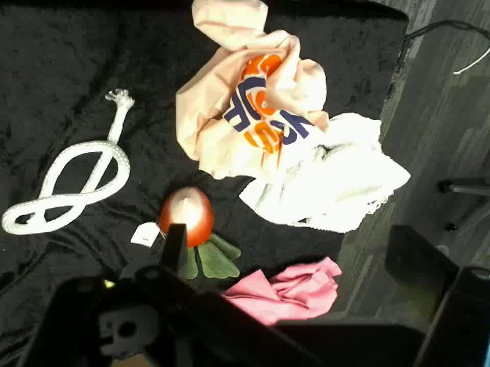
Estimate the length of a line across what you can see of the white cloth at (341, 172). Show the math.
Real size ≈ 19.2 cm
Opposite edges: (281, 224), (378, 142)
Apparent size = √((378 - 281)² + (224 - 142)²) = 127 px
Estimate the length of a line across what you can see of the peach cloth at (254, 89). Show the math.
Real size ≈ 17.5 cm
Opposite edges: (179, 89), (325, 89)
Apparent size = 325 - 179 = 146 px
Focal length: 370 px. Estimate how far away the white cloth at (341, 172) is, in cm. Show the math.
Depth = focal length × real size / apparent size = 370 × 19.2 / 127 = 55.9 cm
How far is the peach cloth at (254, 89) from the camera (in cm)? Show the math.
Depth = focal length × real size / apparent size = 370 × 17.5 / 146 = 44.3 cm
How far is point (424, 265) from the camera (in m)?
0.132
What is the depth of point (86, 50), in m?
0.415
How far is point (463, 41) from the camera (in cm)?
148.3
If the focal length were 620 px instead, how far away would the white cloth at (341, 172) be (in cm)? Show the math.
Depth = focal length × real size / apparent size = 620 × 19.2 / 127 = 93.7 cm
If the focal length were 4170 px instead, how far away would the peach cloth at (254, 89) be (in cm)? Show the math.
Depth = focal length × real size / apparent size = 4170 × 17.5 / 146 = 499.8 cm
